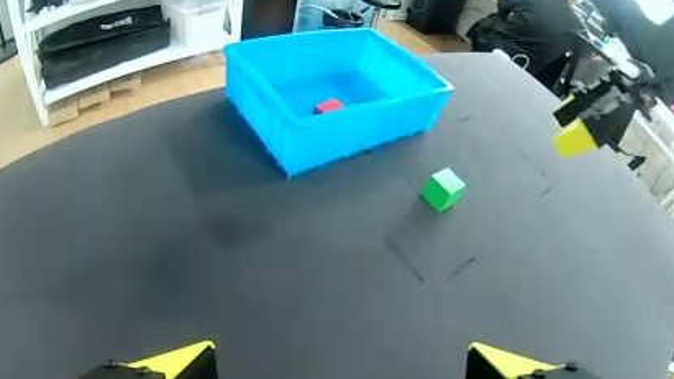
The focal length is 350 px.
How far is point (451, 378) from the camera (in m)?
0.245
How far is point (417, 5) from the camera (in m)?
2.405
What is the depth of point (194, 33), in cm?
146.3
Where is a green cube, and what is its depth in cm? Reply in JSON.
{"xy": [441, 189], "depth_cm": 33.3}
